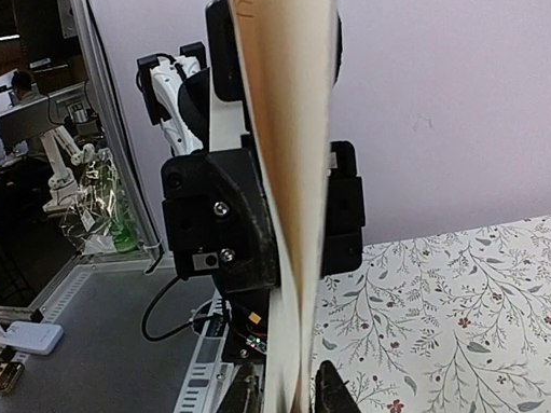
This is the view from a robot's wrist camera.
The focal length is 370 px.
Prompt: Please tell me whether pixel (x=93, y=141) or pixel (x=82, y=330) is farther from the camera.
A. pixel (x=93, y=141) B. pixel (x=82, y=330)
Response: A. pixel (x=93, y=141)

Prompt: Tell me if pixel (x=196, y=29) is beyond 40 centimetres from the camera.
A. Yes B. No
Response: A. Yes

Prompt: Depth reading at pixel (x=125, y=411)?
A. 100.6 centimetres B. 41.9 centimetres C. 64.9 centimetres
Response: B. 41.9 centimetres

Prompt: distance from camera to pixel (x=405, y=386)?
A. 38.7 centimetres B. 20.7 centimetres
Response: A. 38.7 centimetres

